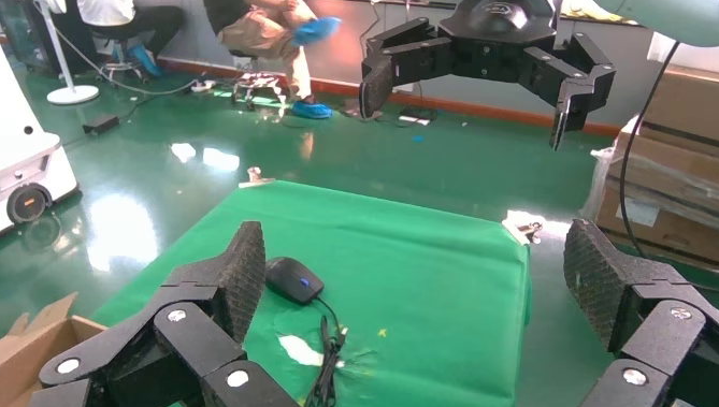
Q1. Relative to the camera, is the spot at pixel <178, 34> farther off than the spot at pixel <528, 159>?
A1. Yes

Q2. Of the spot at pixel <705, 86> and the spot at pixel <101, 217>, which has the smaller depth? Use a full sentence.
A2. Looking at the spot at pixel <705, 86> and the spot at pixel <101, 217>, the camera sits closer to the spot at pixel <705, 86>.

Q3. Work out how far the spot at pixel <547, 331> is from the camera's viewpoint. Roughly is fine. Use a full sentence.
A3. Measured from the camera, the spot at pixel <547, 331> is 5 ft away.

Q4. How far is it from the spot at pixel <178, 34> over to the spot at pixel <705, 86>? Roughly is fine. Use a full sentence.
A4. As the crow flies, the spot at pixel <178, 34> to the spot at pixel <705, 86> is 12 ft.

